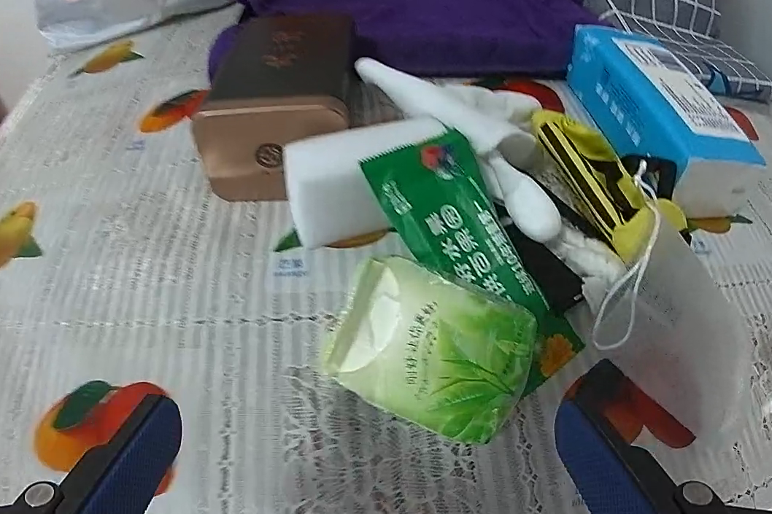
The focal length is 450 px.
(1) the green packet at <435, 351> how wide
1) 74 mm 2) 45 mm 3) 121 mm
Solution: 1)
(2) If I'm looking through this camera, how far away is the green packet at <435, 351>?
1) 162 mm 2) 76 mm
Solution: 1)
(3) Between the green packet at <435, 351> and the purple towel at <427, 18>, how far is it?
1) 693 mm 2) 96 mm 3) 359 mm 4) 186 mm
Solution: 3)
